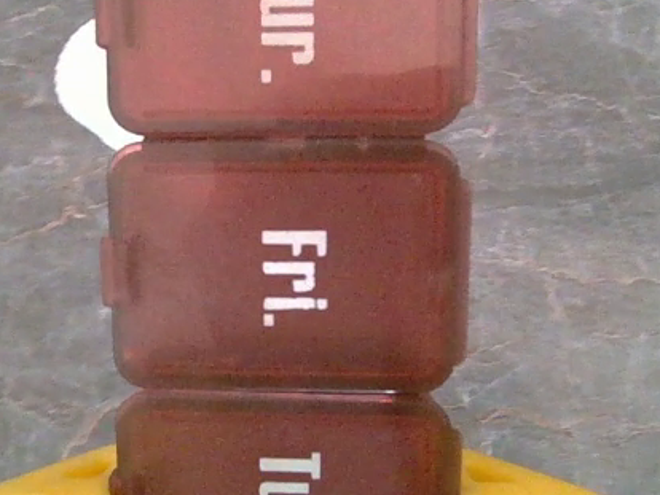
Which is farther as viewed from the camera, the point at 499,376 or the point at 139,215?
the point at 499,376

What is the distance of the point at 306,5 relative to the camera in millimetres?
64

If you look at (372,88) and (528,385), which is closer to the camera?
(372,88)

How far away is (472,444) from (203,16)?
20.3 centimetres

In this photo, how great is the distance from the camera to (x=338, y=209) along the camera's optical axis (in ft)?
0.22

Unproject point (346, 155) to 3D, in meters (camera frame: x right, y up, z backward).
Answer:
(0.002, 0.010, -0.066)

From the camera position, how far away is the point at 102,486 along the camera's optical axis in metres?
0.07

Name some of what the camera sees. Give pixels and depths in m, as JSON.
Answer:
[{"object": "containers", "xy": [287, 263], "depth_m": 0.067}]

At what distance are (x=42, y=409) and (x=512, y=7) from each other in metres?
0.27

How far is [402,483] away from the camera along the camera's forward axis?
0.231ft

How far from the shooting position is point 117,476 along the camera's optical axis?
7.3 centimetres

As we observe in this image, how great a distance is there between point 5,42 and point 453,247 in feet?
1.10

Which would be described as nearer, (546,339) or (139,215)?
(139,215)

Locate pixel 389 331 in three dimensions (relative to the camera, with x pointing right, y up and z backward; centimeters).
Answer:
(0.6, -0.9, -6.8)

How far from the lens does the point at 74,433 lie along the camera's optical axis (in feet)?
0.87

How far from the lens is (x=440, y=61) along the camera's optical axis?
65mm

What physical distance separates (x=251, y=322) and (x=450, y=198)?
0.03m

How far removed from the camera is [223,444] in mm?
70
